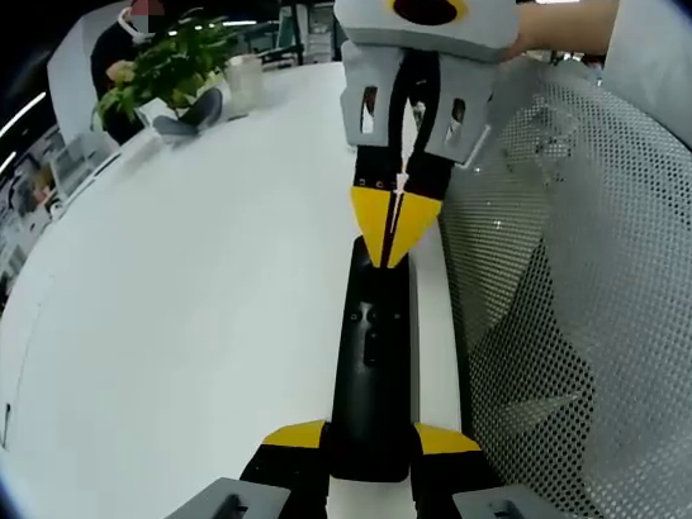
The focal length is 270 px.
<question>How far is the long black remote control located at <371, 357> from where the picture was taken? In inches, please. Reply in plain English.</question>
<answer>Its depth is about 5.2 in.</answer>
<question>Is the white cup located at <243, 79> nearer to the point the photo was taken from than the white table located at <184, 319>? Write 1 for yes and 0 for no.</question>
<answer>0</answer>
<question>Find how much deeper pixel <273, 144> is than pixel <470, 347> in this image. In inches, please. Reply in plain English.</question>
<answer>8.2 in, approximately.</answer>
